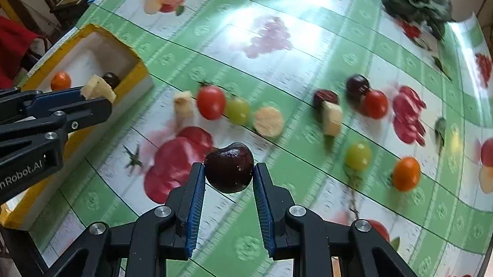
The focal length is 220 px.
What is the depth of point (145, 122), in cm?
23.5
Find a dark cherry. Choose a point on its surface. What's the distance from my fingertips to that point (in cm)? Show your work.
Where the fingertips would meet: at (226, 174), depth ≈ 12.9 cm
Dark cherry: at (228, 172), depth ≈ 11.5 cm
Ahead = object depth - fingertip depth = 11.5 - 12.9 = -1.4 cm
Right of the fingertips ≈ 0.1 cm
Down from the fingertips ≈ -0.5 cm
Total distance = sqrt(ahead^2 + right^2 + down^2) = sqrt((-1.4)^2 + 0.1^2 + (-0.5)^2) = 1.5 cm
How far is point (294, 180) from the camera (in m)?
0.190
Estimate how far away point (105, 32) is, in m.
0.261
